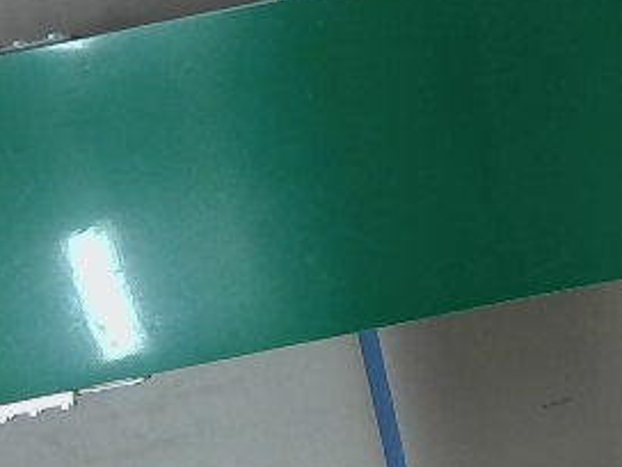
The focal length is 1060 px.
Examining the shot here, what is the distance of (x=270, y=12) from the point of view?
445 millimetres

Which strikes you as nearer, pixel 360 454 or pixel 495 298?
pixel 495 298

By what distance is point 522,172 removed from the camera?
0.451 m

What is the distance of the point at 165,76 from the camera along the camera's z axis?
450 millimetres

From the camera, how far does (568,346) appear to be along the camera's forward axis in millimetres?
538

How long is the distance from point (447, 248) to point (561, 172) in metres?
0.059

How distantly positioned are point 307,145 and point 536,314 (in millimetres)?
163

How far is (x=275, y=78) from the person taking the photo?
44.9cm

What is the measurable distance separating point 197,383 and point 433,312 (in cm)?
14.5

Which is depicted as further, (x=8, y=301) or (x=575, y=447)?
(x=575, y=447)

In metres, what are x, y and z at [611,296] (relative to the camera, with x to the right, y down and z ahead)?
(0.153, 0.032, 0.534)

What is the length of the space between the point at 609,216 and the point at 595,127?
0.039 meters

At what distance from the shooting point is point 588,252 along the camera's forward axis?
455mm

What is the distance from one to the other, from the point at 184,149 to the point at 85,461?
19.1cm

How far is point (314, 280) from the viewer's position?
1.508ft

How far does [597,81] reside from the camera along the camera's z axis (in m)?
0.445

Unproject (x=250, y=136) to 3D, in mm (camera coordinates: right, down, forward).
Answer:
(-26, -42, 453)

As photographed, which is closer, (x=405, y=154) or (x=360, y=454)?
(x=405, y=154)

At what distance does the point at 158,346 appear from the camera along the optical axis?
0.466 metres

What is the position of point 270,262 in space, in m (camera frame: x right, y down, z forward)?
(-0.017, 0.012, 0.459)

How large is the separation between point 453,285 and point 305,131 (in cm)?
9.2
